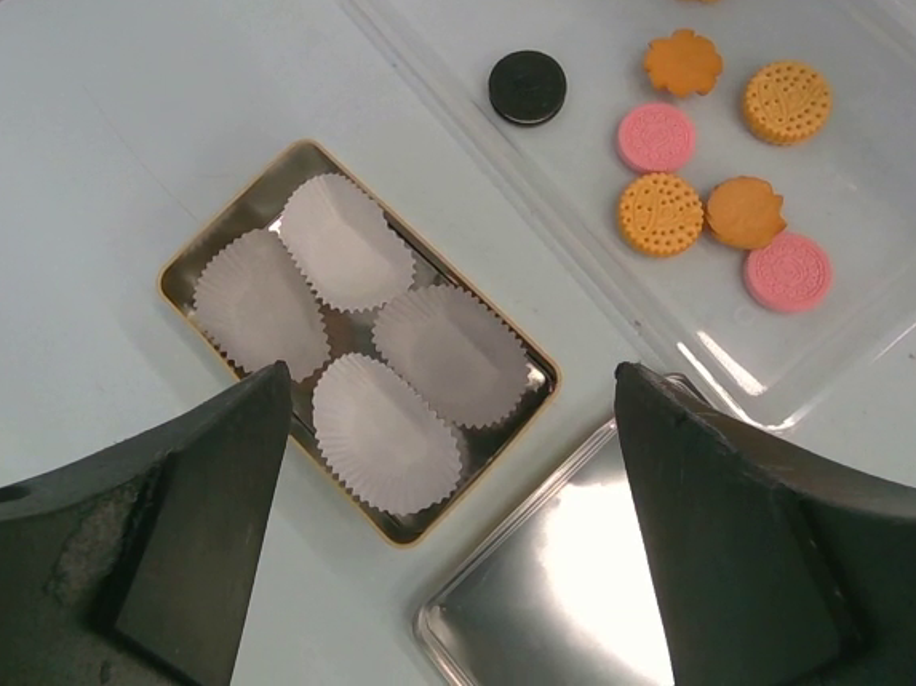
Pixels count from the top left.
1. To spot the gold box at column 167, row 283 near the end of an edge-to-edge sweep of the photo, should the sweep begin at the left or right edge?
Right
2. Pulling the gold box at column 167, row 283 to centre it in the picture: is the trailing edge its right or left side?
Left
